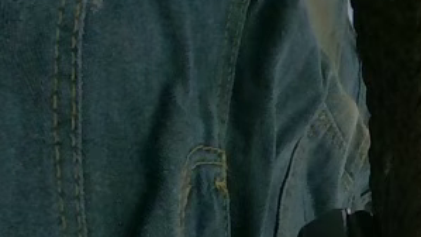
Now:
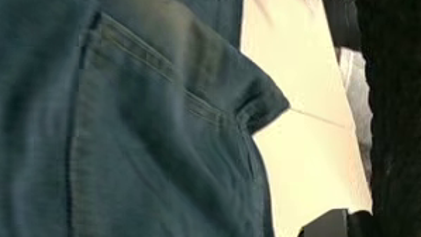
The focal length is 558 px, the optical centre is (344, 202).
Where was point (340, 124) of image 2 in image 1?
hidden
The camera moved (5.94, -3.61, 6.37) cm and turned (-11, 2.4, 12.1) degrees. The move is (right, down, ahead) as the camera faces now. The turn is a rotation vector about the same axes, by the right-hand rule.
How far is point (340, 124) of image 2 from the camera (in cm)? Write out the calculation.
Match in image 1: hidden, so can't triangulate
Estimated depth ≈ 60.3 cm
